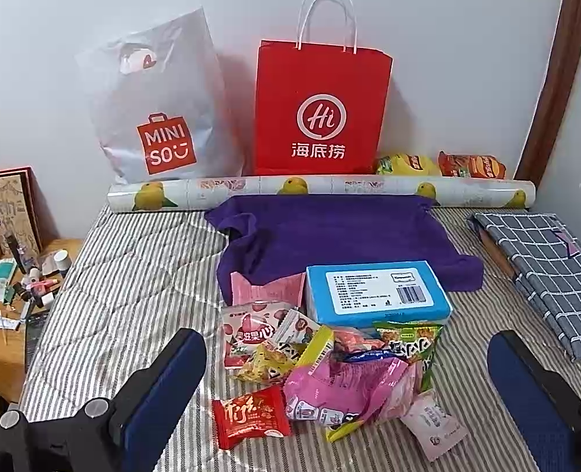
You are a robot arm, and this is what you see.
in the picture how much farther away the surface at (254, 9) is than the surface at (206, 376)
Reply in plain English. The depth of the surface at (254, 9) exceeds that of the surface at (206, 376) by 209 millimetres.
